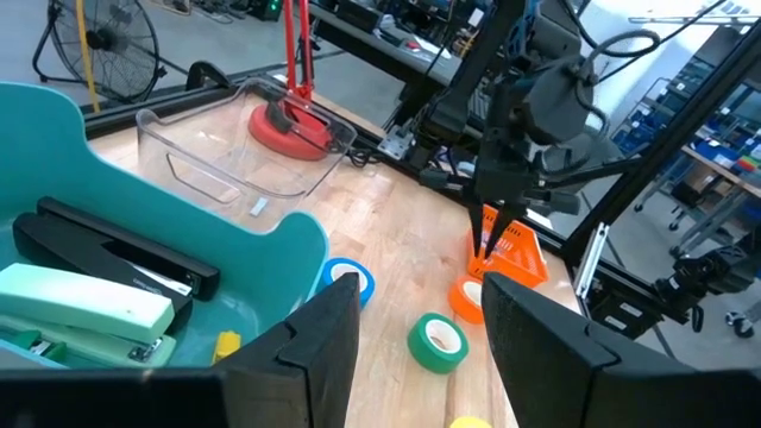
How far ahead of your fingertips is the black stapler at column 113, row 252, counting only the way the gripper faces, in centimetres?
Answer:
19.0
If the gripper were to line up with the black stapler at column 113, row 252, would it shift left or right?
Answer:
left
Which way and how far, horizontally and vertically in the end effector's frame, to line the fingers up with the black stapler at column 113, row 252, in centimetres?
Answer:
left 23.5, then down 8.0
